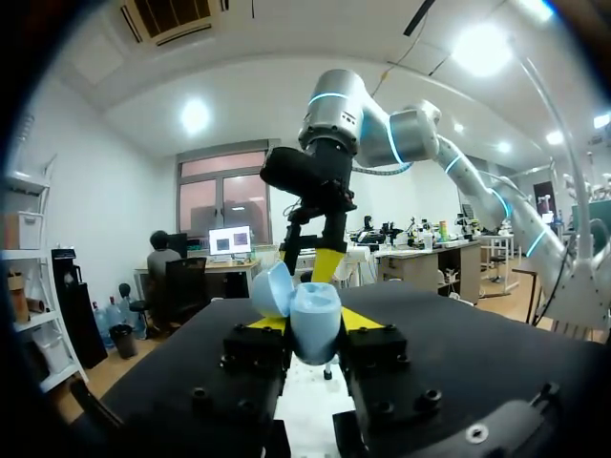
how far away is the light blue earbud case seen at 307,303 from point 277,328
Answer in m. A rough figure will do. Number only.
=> 0.02
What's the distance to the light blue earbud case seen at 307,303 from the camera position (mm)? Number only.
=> 95
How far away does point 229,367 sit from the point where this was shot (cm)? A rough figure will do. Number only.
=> 6
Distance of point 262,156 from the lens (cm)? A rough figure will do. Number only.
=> 291
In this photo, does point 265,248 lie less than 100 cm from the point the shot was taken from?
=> No.
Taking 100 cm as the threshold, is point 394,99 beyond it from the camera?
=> Yes.
